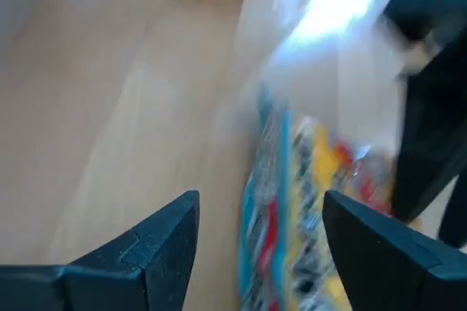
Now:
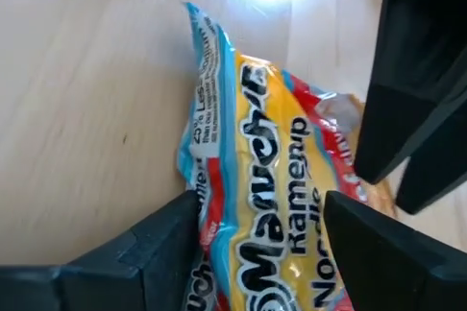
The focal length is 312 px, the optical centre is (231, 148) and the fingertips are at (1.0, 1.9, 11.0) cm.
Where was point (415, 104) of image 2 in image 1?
[430, 164]
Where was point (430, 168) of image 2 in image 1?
[463, 214]
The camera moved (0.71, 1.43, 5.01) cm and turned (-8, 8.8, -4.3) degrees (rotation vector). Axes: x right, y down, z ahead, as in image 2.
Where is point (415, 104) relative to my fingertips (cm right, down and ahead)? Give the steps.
In image 1: (430, 164)
Lens distortion: small
Corrected for the turn = (430, 164) rotated by (8, -8.8, 4.3) degrees = (368, 133)
Shift in x = 368 - 415 = -47 px
Pixels from centre = 368 - 231 = 137 px
Depth = (focal length * move right - pixels from centre * move ahead) / shift = (312 * 0.71 - 137 * 5.01) / (-47) = (221.52 - 686.37) / (-47) = -464.85 / (-47) = 9.9 cm
Right of the camera = (x - centre x) * depth / focal length = (415 - 231) * 9.9 / 312 = 5.8 cm
Down from the camera = (y - centre y) * depth / focal length = (104 - 148) * 9.9 / 312 = -1.4 cm
From the fingertips = (right, down, depth) - fingertips = (5.8, -1.4, 9.9) - (1.0, 1.9, 11.0) = (4.8, -3.3, -1.1) cm
Between the fingers? no
